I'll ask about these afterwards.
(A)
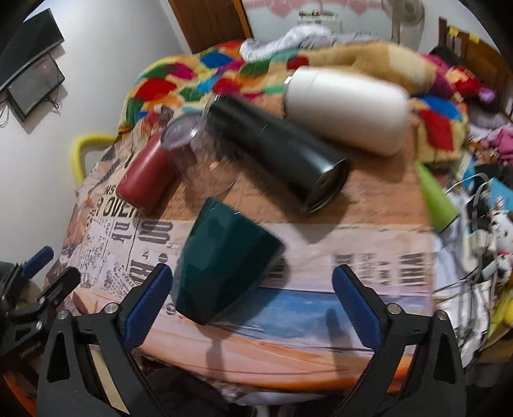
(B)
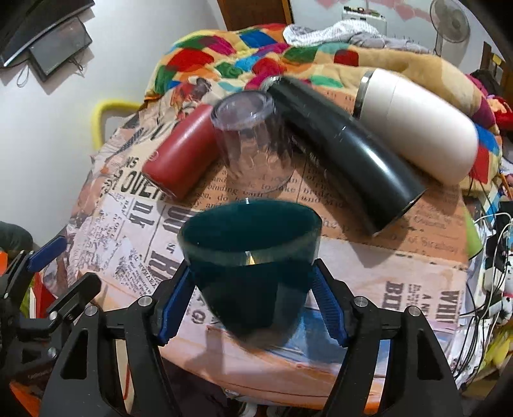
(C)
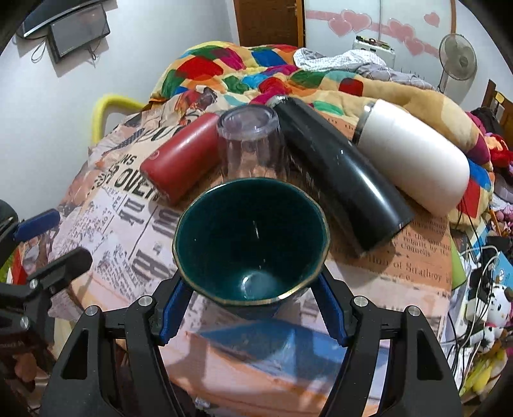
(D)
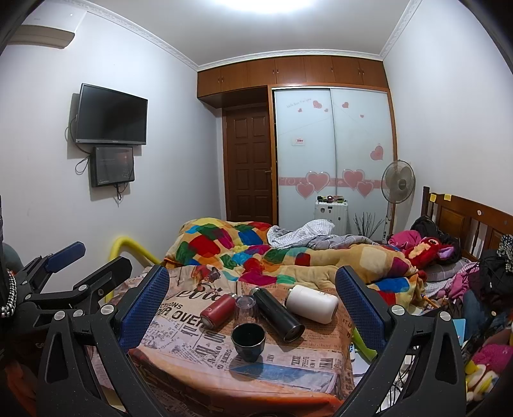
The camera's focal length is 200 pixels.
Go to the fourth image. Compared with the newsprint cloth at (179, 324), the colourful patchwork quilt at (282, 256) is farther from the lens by 53.6 cm.
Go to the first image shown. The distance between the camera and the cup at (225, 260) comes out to 12.1 cm.
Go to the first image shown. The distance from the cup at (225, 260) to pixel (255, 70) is 69.2 cm.
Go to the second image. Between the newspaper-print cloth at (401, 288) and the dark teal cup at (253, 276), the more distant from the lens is the newspaper-print cloth.
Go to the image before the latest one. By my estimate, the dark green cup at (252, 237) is 13.1 cm from the camera.
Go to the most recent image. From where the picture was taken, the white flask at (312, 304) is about 45.5 cm away.
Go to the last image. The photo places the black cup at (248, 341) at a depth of 38.3 cm.
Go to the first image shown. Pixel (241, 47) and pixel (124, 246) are 97.0 cm apart.
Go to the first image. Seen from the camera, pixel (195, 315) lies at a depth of 12.9 cm.
